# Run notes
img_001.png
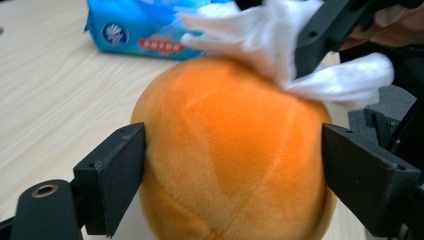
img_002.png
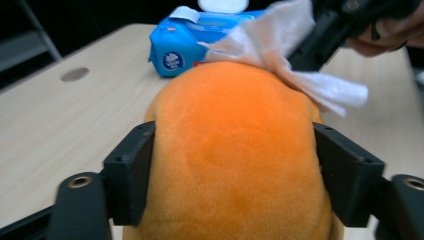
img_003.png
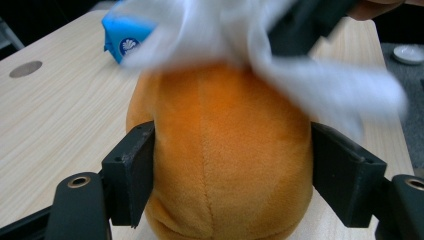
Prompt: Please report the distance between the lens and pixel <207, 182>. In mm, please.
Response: About 71 millimetres

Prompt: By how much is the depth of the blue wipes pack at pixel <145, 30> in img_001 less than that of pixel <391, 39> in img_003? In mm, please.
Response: 921 millimetres

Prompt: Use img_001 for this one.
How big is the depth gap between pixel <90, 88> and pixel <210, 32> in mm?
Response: About 150 millimetres

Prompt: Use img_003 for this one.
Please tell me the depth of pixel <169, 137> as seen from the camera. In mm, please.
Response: About 77 millimetres

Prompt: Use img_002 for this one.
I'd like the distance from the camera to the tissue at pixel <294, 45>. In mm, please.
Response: About 114 millimetres

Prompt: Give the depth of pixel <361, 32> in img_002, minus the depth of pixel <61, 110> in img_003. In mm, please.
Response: -149 millimetres

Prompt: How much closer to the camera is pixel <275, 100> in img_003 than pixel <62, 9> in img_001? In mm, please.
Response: 320 millimetres

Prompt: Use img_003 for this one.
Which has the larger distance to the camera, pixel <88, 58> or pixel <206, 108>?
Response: Pixel <88, 58>

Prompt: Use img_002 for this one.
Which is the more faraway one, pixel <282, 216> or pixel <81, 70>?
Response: Pixel <81, 70>

